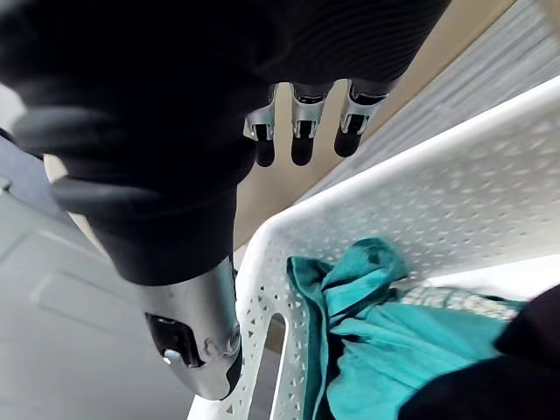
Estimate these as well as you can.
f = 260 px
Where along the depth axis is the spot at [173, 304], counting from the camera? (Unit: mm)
It's roughly 70 mm from the lens.
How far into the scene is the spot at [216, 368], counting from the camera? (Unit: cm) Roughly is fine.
Somewhere near 10 cm.
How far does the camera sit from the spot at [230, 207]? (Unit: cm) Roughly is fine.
Roughly 6 cm from the viewpoint.
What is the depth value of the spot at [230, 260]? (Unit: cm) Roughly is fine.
Its depth is about 8 cm.
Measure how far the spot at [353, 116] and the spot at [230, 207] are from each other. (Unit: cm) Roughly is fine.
Just about 11 cm.
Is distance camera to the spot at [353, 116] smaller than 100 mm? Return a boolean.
False
